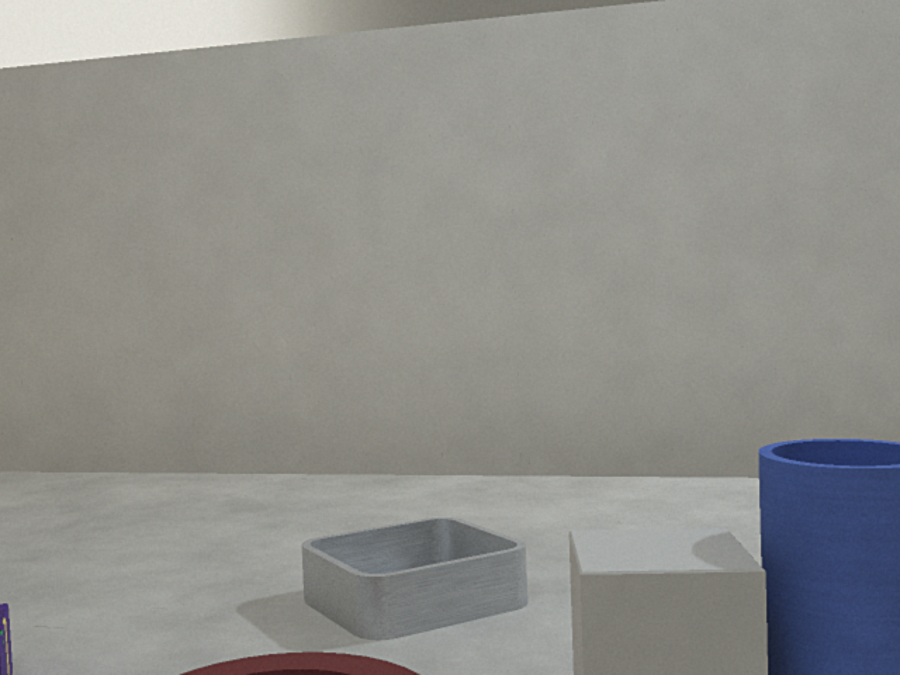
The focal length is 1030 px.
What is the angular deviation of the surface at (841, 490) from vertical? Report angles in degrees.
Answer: 0 deg.
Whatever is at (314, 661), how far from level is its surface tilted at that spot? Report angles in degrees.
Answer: 0 deg.
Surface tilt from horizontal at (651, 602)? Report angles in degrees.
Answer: 90 deg.
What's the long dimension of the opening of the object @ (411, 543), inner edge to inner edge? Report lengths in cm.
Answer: 9 cm.
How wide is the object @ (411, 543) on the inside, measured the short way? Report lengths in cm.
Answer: 8 cm.
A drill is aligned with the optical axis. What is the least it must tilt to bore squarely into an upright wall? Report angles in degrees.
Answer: 3 deg.
